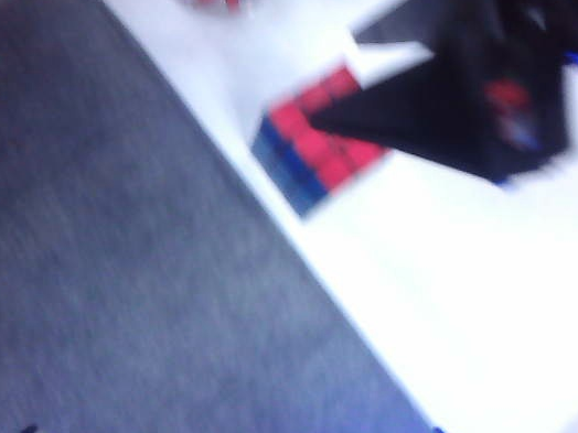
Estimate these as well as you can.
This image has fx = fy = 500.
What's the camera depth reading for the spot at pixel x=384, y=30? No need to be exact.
25 cm

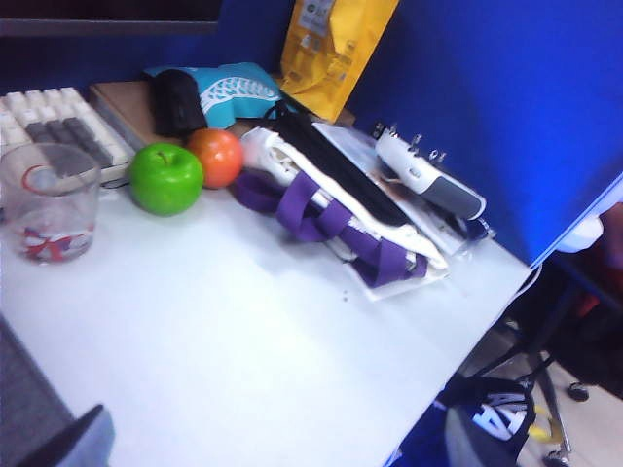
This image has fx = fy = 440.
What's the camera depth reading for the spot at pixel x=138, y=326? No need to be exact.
41 cm

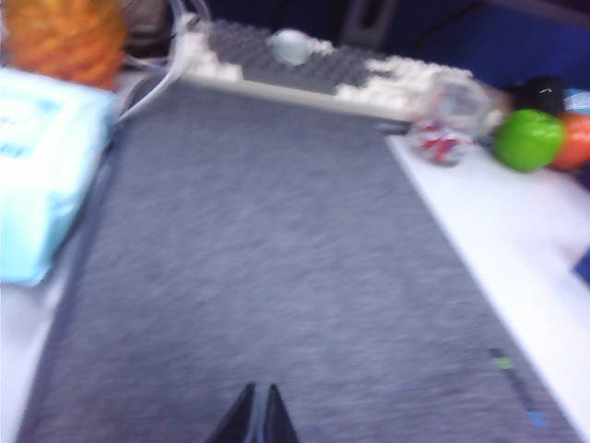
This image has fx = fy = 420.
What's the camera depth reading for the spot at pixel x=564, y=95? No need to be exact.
62 cm

